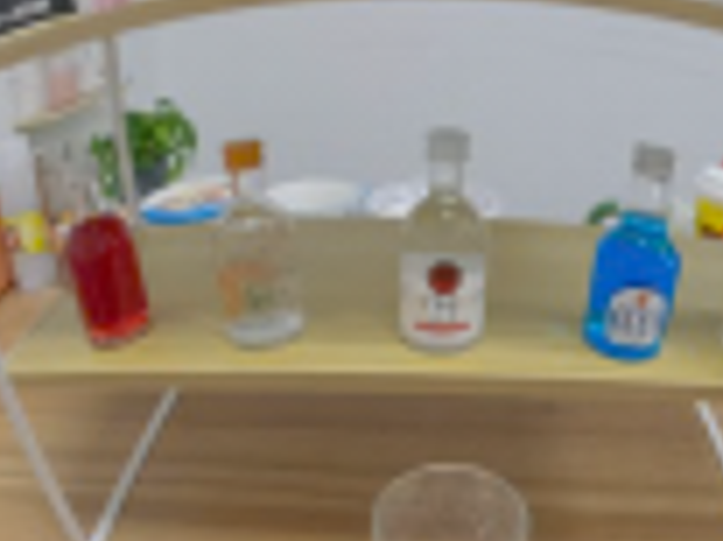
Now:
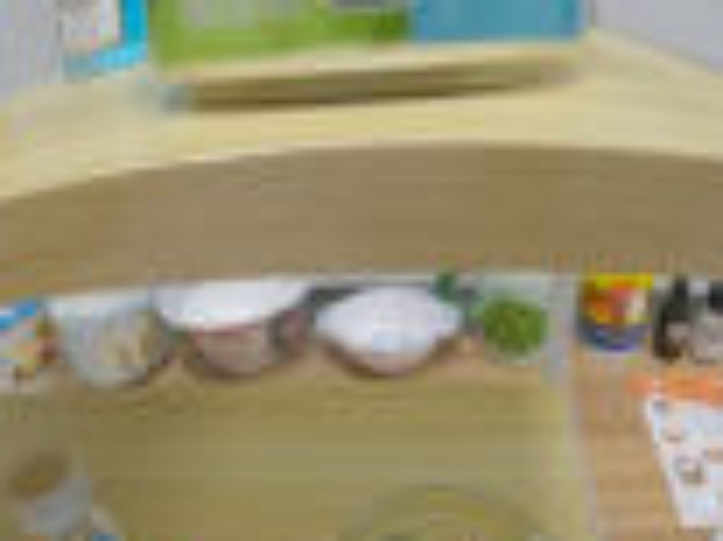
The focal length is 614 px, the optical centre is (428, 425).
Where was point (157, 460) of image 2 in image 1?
[520, 250]
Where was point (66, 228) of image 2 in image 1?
out of view
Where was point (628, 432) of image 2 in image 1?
out of view
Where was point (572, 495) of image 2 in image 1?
out of view
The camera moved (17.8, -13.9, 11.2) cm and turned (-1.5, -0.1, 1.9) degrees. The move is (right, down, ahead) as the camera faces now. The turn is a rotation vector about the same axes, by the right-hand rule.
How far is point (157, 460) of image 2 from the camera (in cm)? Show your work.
Same point in image 1: (520, 250)
Lens distortion: too large to triangulate
Depth by eye ≈ 26.0 cm
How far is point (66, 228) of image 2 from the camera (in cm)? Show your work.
Same point in image 1: out of view, so can't triangulate
Depth by eye ≈ 4.4 cm
